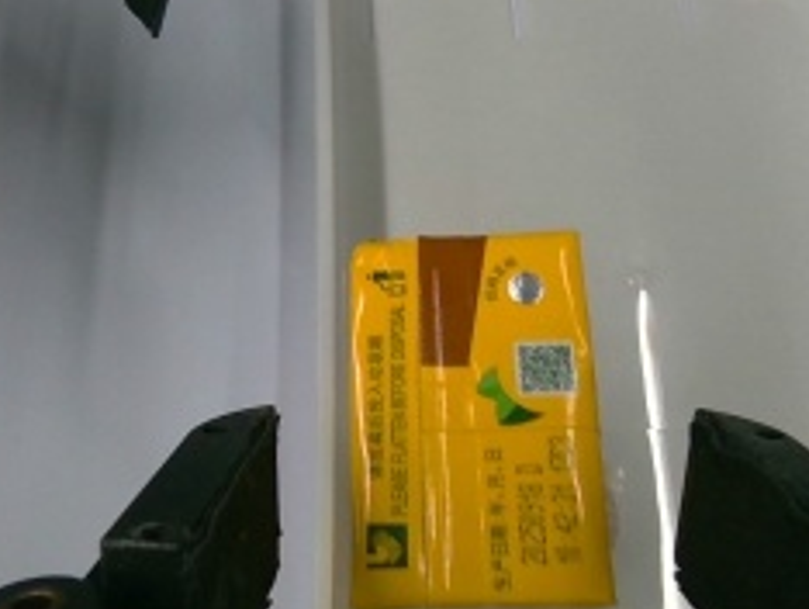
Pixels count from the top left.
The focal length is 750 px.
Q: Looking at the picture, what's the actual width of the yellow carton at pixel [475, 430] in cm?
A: 4.0 centimeters.
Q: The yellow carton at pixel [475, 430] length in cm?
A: 6.2 centimeters.
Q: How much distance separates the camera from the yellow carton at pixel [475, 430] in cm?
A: 12.1 centimeters.
